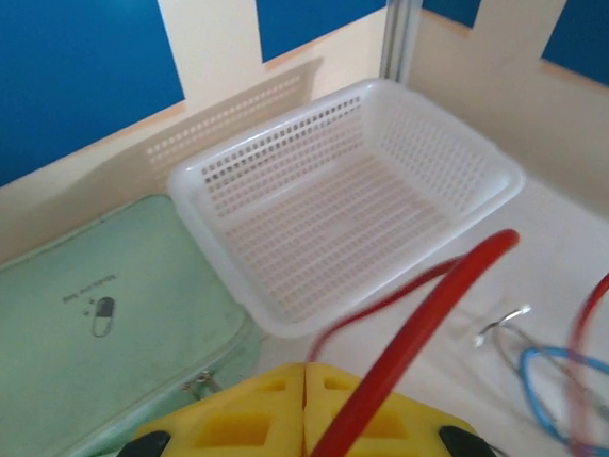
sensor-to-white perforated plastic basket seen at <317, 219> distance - 56.3 centimetres
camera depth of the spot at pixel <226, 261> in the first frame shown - 41.4 centimetres
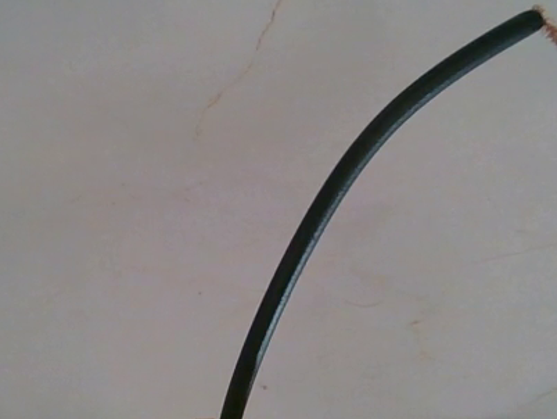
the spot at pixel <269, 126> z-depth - 20.3 centimetres
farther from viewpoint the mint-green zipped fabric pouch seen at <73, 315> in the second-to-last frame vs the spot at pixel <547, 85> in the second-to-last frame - the spot at pixel <547, 85> in the second-to-last frame
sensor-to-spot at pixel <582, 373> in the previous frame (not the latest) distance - 43.7 centimetres
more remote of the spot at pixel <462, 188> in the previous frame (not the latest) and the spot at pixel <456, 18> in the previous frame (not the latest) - the spot at pixel <456, 18> in the previous frame (not the latest)
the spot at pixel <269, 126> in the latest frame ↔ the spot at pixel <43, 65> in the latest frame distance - 9.7 centimetres
